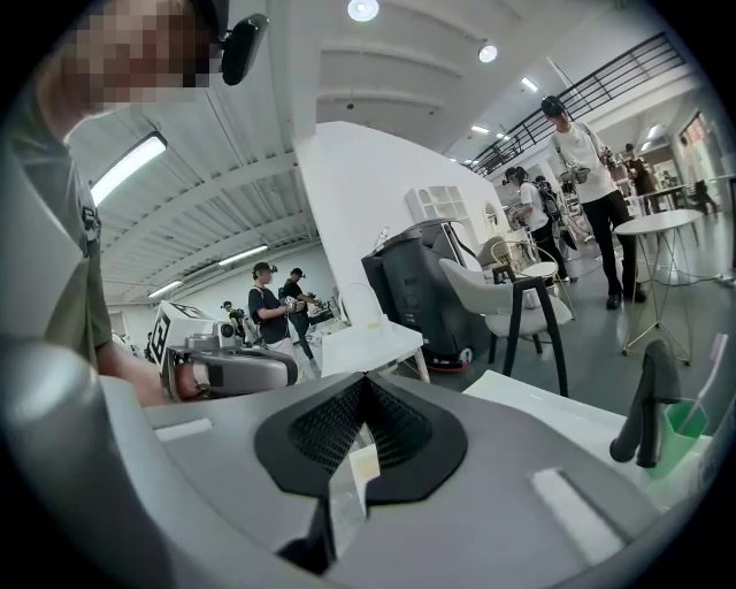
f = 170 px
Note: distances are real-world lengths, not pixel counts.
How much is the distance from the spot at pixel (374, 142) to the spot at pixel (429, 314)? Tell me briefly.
About 10.1 ft.

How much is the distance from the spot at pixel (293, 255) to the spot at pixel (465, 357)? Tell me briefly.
About 13.5 ft.

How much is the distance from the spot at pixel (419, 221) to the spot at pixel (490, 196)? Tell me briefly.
About 7.5 ft.

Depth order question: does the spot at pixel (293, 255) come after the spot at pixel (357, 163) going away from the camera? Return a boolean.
true

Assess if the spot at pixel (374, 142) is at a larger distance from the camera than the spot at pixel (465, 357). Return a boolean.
true

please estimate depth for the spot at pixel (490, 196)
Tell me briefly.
10.4 ft.

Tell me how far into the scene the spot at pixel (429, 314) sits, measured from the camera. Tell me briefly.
Approximately 3.7 ft.

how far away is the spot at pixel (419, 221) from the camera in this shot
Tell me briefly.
Roughly 8.3 ft.

